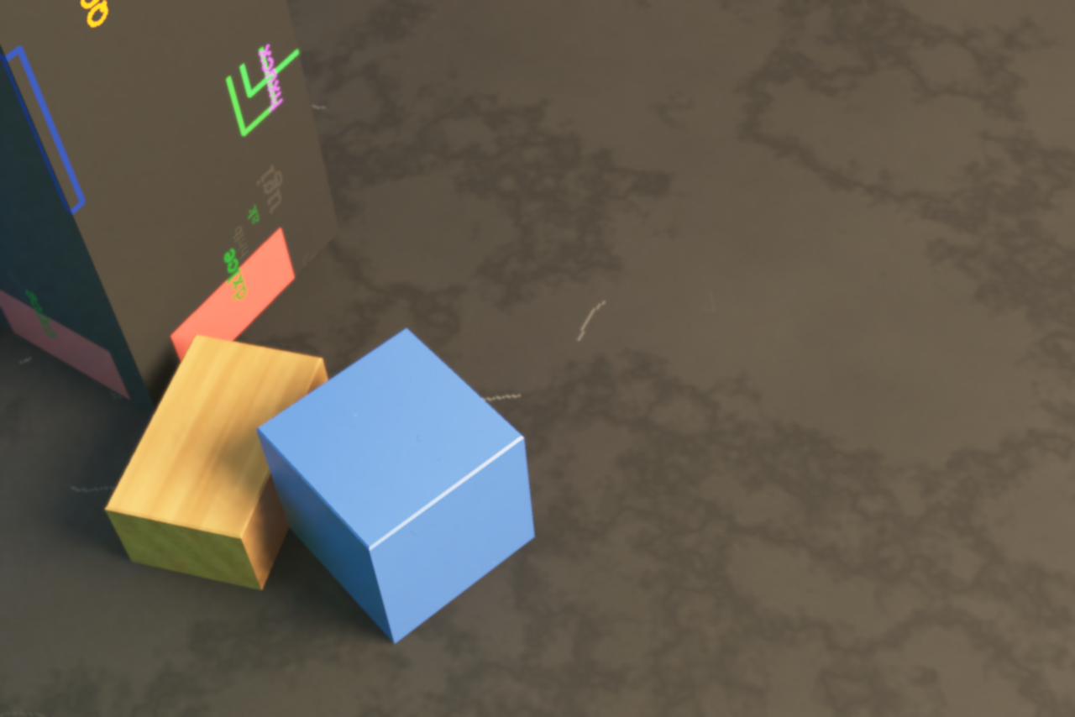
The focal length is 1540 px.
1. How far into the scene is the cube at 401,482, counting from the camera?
325mm
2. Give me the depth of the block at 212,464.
352mm
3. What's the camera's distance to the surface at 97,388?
398mm
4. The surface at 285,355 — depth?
371mm
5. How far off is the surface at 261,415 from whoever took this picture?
360mm
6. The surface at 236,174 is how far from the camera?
375mm
